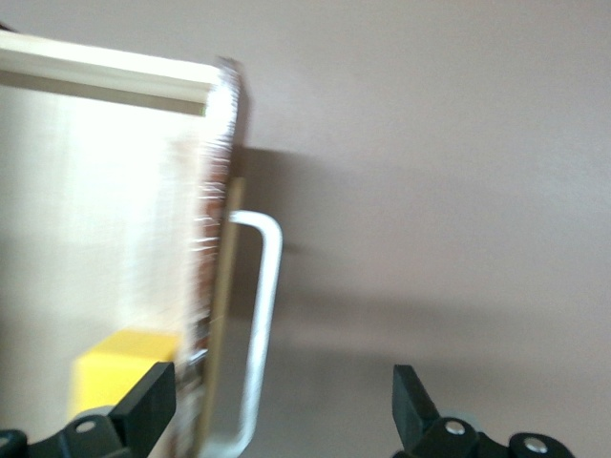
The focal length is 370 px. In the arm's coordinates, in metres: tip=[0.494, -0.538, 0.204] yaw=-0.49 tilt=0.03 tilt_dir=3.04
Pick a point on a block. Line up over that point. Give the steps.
Block: pixel (118, 377)
Spot straight below the gripper: (304, 271)
Gap right in the picture ≈ -0.107 m
Gap up in the picture ≈ -0.030 m
Picture right, in the arm's axes = (cos(yaw), sin(yaw)) = (cos(-0.49), sin(-0.49)) = (0.882, -0.471)
Picture up, in the arm's axes = (-sin(yaw), cos(yaw)) = (0.471, 0.882)
Move = gap right × picture right + gap up × picture up = -0.107 × (0.882, -0.471) + (-0.030) × (0.471, 0.882) = (-0.109, 0.024) m
Target = tip + move = (0.494, -0.538) + (-0.109, 0.024) = (0.385, -0.514) m
Length of the move = √((-0.109)² + 0.024²) = 0.112 m
Lined up to begin with (within 0.02 m)? 0.112 ≥ 0.02, so no
